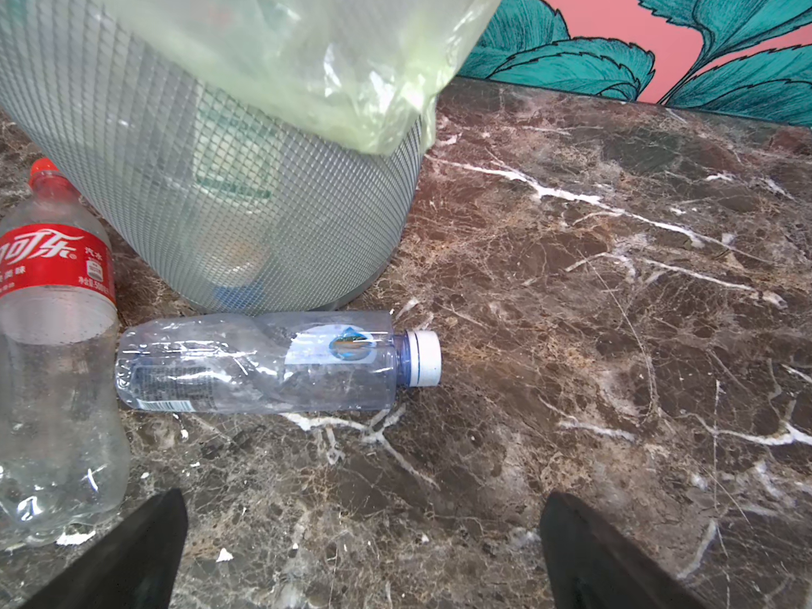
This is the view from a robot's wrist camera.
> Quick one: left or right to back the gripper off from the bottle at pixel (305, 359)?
Right
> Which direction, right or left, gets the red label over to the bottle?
Right
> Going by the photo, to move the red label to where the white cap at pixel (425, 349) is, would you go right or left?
Right
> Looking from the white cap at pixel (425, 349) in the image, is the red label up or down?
Up
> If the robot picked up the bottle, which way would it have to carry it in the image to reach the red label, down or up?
Up
